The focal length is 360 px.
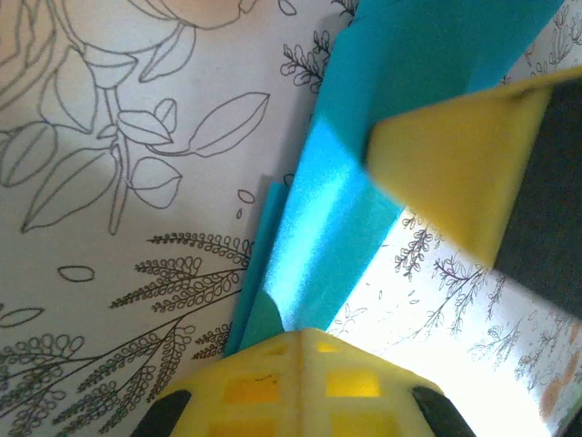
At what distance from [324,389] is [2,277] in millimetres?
56

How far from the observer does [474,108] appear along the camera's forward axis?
6.7 centimetres

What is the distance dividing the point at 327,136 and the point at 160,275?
0.159ft

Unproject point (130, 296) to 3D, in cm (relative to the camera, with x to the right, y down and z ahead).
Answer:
(-3.1, 1.5, 6.7)

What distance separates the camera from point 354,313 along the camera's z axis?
0.107 metres

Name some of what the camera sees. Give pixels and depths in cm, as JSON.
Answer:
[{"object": "paper", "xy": [336, 209], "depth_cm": 9.2}]

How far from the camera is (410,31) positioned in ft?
0.303

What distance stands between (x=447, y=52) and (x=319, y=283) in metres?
0.077

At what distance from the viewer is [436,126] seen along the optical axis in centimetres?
7.4

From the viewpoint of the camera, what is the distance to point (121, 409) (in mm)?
70

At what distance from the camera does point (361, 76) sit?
8.7 cm

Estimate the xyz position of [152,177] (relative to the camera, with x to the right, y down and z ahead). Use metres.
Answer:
(-0.026, -0.008, 0.065)

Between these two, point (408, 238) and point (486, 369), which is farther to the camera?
point (486, 369)

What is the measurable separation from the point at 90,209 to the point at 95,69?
23 mm

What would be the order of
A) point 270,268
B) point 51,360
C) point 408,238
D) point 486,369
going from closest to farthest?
1. point 51,360
2. point 270,268
3. point 408,238
4. point 486,369

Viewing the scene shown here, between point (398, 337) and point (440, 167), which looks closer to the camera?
point (440, 167)

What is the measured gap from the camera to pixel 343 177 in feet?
0.297

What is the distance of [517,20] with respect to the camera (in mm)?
118
